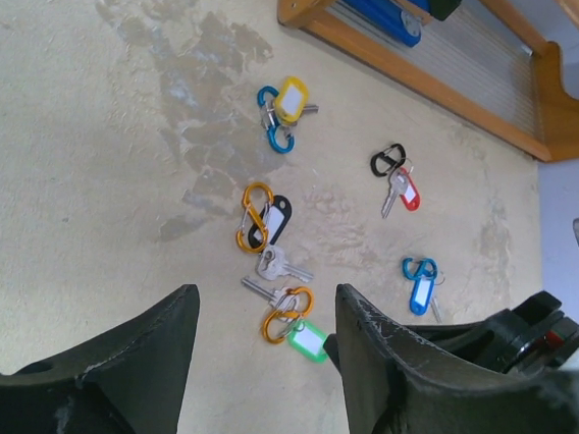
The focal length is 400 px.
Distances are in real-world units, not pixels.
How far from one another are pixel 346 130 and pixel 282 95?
7.7 centimetres

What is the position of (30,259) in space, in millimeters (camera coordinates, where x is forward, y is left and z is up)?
(201, 134, -22)

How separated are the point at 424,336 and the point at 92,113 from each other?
22.9cm

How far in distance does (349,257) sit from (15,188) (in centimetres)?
24.3

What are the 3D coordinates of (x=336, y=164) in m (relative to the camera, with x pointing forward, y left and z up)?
(0.343, -0.041, 0.045)

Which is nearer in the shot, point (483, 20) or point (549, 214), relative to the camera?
point (483, 20)

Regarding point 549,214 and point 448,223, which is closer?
point 448,223

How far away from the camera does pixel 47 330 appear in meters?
0.203

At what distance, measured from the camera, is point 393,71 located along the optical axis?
0.370 meters

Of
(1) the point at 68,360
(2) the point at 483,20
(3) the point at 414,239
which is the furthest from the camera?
(2) the point at 483,20

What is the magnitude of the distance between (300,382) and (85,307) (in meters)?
0.165

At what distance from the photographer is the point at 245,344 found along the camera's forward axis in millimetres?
273

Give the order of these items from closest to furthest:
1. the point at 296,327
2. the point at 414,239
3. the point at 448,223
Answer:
the point at 296,327
the point at 414,239
the point at 448,223

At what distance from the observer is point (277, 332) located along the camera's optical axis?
0.290m

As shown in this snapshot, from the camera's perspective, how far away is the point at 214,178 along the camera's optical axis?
0.888 feet

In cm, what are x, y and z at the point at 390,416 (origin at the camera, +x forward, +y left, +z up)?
(7.2, -1.9, -3.7)

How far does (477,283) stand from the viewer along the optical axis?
468 mm

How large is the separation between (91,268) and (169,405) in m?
0.138

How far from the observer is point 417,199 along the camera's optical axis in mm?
405

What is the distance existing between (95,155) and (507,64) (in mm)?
571

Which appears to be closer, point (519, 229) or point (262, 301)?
point (262, 301)

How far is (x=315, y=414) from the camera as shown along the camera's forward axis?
30.4cm

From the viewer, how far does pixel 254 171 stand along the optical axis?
291 mm
